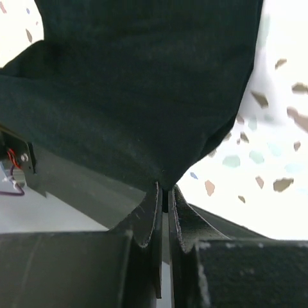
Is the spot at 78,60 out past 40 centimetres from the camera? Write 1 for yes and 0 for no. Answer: 0
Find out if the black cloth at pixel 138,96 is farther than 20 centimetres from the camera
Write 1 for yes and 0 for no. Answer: 1
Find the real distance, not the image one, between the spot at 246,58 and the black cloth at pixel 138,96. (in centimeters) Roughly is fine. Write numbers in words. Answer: eleven centimetres
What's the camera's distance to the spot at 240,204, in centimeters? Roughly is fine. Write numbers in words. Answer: twenty-five centimetres
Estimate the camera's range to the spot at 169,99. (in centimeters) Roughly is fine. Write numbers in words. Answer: twenty-five centimetres
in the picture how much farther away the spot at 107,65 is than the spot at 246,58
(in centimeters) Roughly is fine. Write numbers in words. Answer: eight centimetres
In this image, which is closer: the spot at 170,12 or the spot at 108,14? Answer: the spot at 170,12
